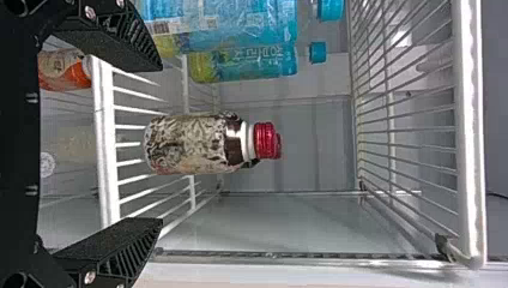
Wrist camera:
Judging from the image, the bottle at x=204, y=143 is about 134 mm long.
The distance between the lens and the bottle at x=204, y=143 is 249 mm.
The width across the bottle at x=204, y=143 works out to 59 mm.
